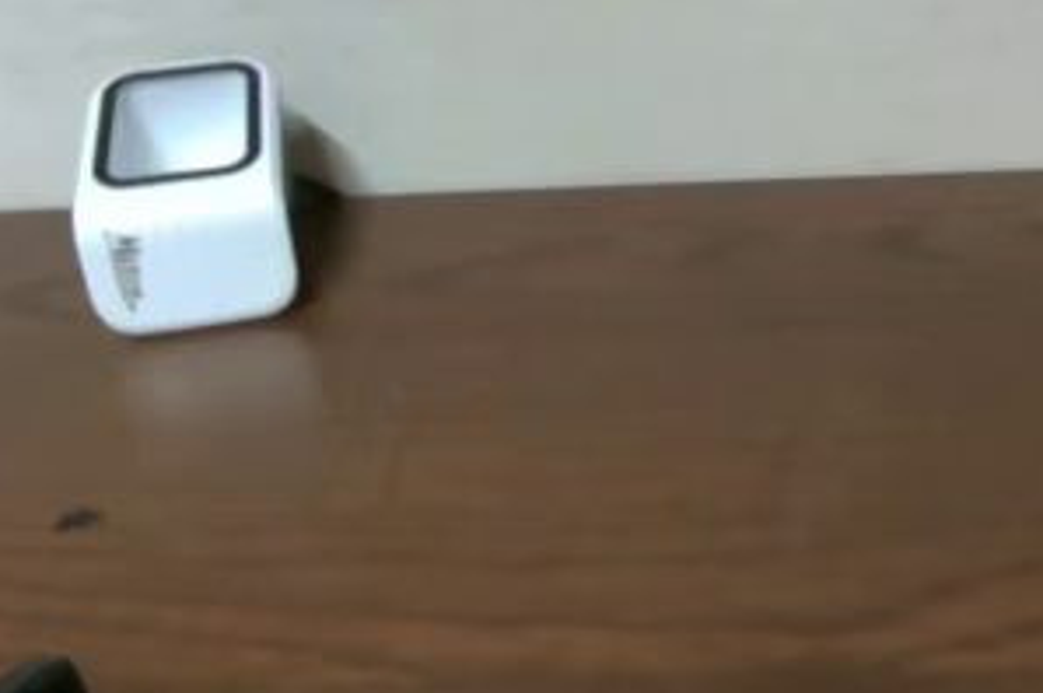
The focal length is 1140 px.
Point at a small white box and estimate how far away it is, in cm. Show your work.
Location: (187, 183)
Edges: (75, 211), (290, 183)
Size in the image = √((290 − 75)² + (211 − 183)²) = 217 px
Actual size ≈ 8.7 cm
Distance from the camera = focal length × actual size ÷ size in the image = 1140 × 8.7 ÷ 217 = 45.7 cm
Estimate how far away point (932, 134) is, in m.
0.587
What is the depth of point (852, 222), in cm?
55.6
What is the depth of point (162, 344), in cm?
49.1
